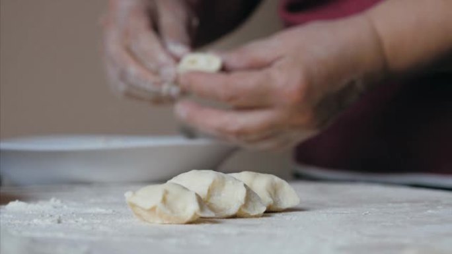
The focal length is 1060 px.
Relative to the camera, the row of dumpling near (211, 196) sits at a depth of 726 millimetres.
